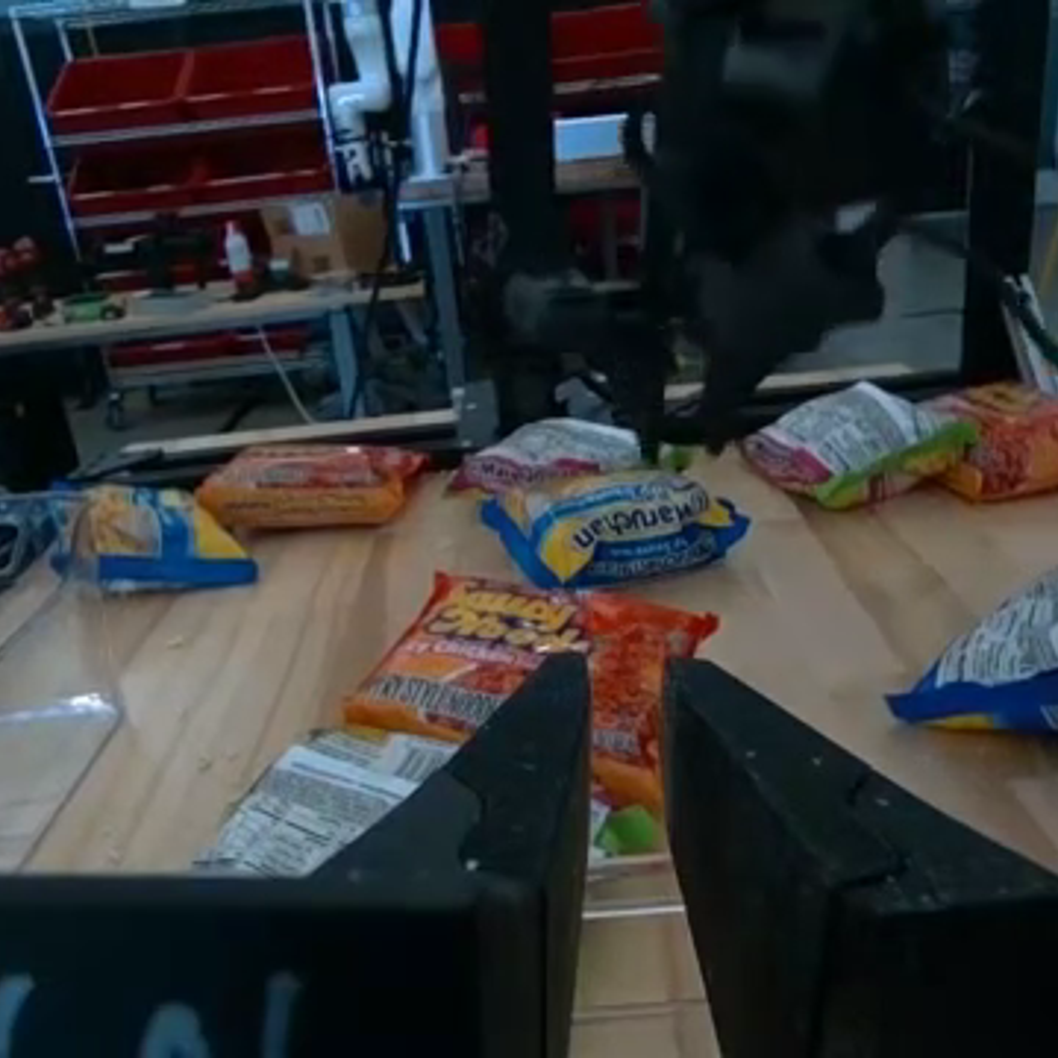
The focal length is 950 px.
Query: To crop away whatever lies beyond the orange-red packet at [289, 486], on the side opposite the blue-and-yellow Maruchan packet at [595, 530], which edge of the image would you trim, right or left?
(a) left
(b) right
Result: (a)
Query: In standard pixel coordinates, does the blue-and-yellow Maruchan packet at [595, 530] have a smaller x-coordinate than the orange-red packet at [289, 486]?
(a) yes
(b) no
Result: (b)
